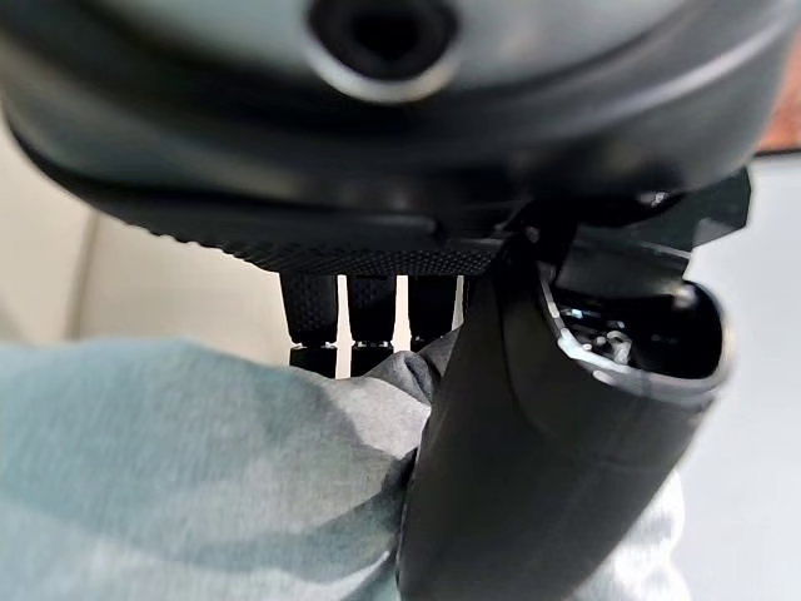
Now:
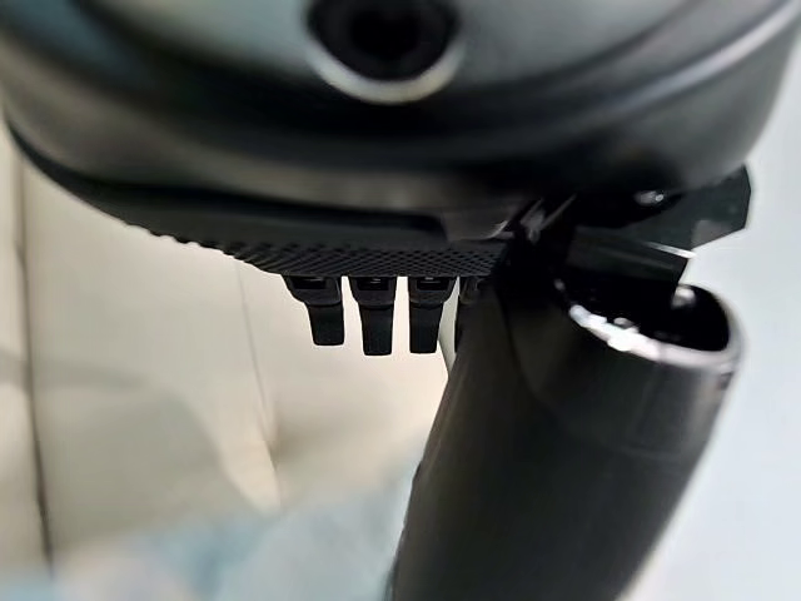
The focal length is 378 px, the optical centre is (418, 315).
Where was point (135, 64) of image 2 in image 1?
on the gripper
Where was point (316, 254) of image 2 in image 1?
on the gripper
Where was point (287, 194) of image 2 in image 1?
on the gripper
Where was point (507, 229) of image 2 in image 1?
on the gripper
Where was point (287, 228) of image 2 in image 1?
on the gripper
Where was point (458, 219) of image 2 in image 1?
on the gripper
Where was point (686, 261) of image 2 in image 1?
on the gripper
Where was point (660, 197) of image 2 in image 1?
on the gripper
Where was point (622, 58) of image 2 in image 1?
on the gripper
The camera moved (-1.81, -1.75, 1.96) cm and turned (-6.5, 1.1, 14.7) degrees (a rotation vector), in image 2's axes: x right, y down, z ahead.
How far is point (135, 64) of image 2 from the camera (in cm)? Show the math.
Match in image 1: it moves with the camera, so can't triangulate
Depth ≈ 4.3 cm
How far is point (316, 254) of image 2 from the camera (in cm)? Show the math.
Match in image 1: it moves with the camera, so can't triangulate
Depth ≈ 8.0 cm
